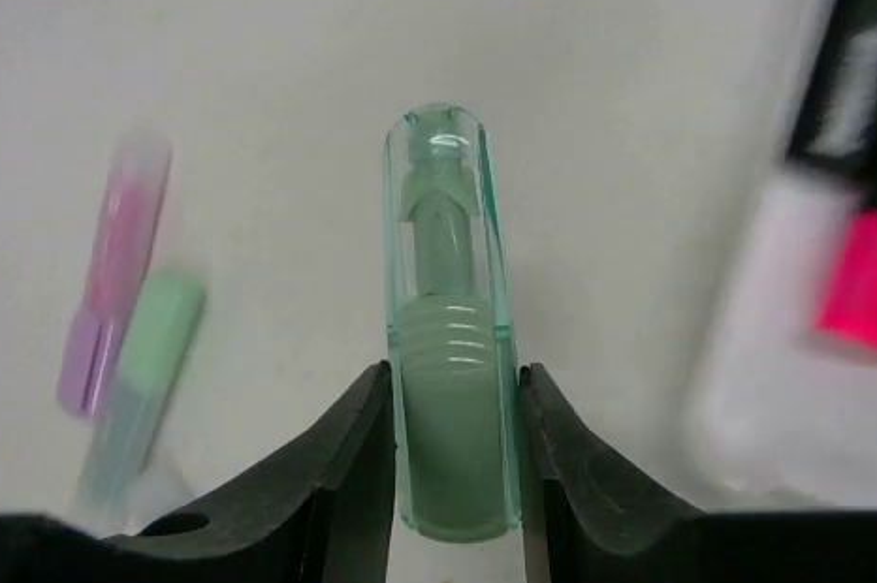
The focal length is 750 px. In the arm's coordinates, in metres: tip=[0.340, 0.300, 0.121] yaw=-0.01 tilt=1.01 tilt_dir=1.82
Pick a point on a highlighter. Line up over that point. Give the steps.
Highlighter: at (138, 172)
Spot straight below the gripper: (461, 381)
Error right in the picture ≈ -0.184 m
Error up in the picture ≈ 0.080 m
Picture right, in the arm's axes = (cos(yaw), sin(yaw)) = (cos(-0.01), sin(-0.01)) = (1.000, -0.010)
Picture up, in the arm's axes = (-sin(yaw), cos(yaw)) = (0.010, 1.000)
Move = error right × picture right + error up × picture up = -0.184 × (1.000, -0.010) + 0.080 × (0.010, 1.000) = (-0.183, 0.082) m
New position = tip + move = (0.340, 0.300) + (-0.183, 0.082) = (0.157, 0.382) m
Distance to move = √((-0.183)² + 0.082²) = 0.201 m
Lined up before moving (within 0.02 m)? 0.201 ≥ 0.02, so no
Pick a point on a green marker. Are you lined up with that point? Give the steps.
Green marker: at (168, 309)
Spot straight below the gripper: (461, 381)
Error right in the picture ≈ -0.158 m
Error up in the picture ≈ 0.023 m
Picture right, in the arm's axes = (cos(yaw), sin(yaw)) = (cos(-0.01), sin(-0.01)) = (1.000, -0.010)
Picture up, in the arm's axes = (-sin(yaw), cos(yaw)) = (0.010, 1.000)
Move = error right × picture right + error up × picture up = -0.158 × (1.000, -0.010) + 0.023 × (0.010, 1.000) = (-0.158, 0.025) m
New position = tip + move = (0.340, 0.300) + (-0.158, 0.025) = (0.182, 0.325) m
Distance to move = √((-0.158)² + 0.025²) = 0.160 m
Lined up (within 0.02 m)? 0.160 ≥ 0.02, so no
